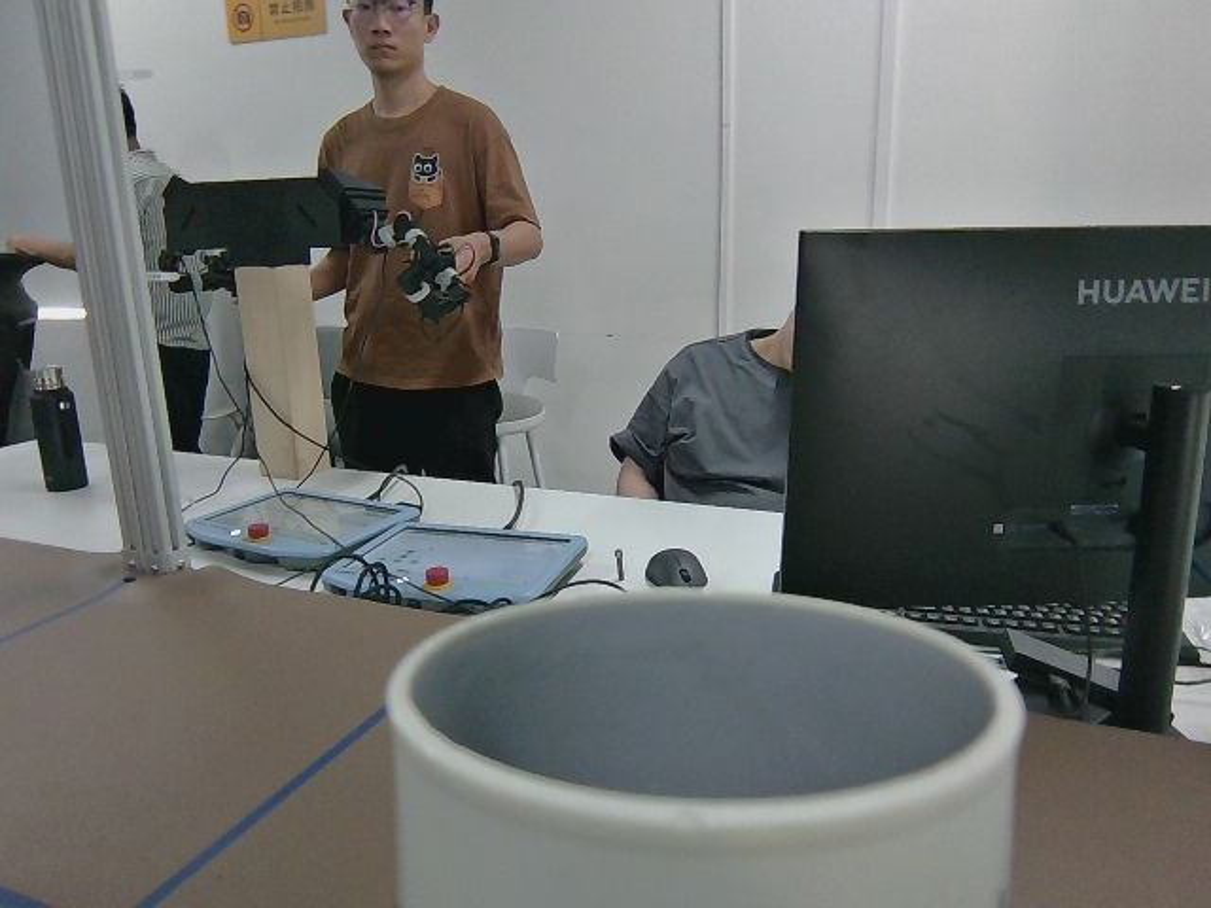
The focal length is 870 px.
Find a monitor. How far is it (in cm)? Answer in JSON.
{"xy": [982, 436], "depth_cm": 70.6}
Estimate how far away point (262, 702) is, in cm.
68.1
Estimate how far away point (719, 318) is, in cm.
261.1
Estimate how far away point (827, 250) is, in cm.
66.7
